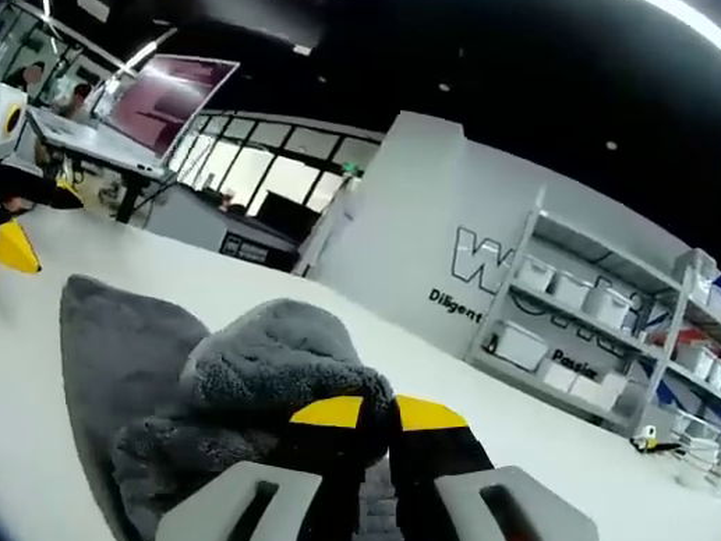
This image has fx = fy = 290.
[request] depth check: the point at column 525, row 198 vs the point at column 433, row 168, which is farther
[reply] The point at column 433, row 168.
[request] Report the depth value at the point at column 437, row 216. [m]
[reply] 2.57m.
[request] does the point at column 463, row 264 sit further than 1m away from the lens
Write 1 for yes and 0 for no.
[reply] 1
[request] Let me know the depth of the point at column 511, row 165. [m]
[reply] 2.34m.
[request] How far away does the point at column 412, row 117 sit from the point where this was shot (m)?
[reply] 2.73m.
